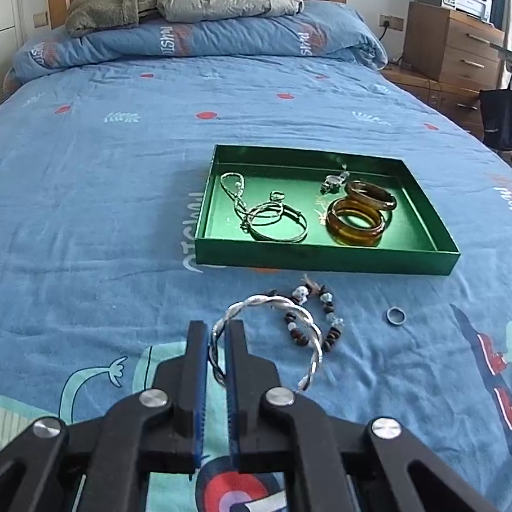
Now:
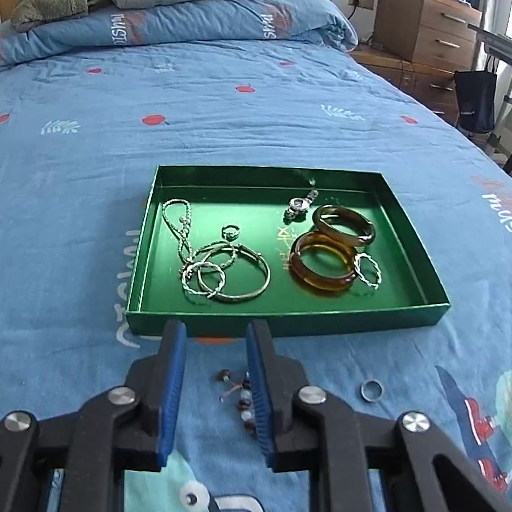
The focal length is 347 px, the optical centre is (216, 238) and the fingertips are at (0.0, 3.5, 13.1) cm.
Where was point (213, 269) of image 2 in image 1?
[263, 221]
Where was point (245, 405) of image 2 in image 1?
[291, 317]
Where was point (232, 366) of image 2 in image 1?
[279, 288]
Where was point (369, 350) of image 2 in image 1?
[392, 286]
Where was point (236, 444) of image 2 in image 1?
[283, 350]
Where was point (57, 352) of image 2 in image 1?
[129, 275]
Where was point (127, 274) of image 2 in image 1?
[191, 222]
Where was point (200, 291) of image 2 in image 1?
[253, 235]
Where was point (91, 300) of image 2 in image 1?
[161, 238]
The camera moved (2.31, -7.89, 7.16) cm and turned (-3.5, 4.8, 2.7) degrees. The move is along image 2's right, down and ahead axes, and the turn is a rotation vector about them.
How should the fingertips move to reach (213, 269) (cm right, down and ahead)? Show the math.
Same point in image 1: (263, 221)
Lens distortion: small
With the camera's turn undone = (263, 221) rotated by (3.5, -4.8, -2.7) degrees = (232, 198)
Disparity in y = 198 - 269 = -71 px
Pixels from centre = 198 - 238 = -40 px
Depth = (focal length · move down - pixels from centre · move ahead) / disparity = (347 · (-7.89) - (-40) · 7.16) / (-71) = (-2737.83 - (-286.4)) / (-71) = -2451.43 / (-71) = 34.5 cm
Right of the camera = (x - centre x) · depth / focal length = (213 - 216) · 34.5 / 347 = -0.3 cm
Down from the camera = (y - centre y) · depth / focal length = (269 - 238) · 34.5 / 347 = 3.1 cm
From the fingertips = (right, down, depth) - fingertips = (-0.3, 3.1, 34.5) - (0.0, 3.5, 13.1) = (-0.3, -0.4, 21.4) cm
Between the fingers? no
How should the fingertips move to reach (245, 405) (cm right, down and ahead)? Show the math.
Same point in image 1: (291, 317)
Lens distortion: too large to triangulate
Depth ≈ 24.4 cm
Right of the camera ≈ 2.2 cm
Down from the camera ≈ 12.8 cm
From the fingertips = (right, down, depth) - fingertips = (2.2, 12.8, 24.4) - (0.0, 3.5, 13.1) = (2.2, 9.3, 11.3) cm
Between the fingers? no
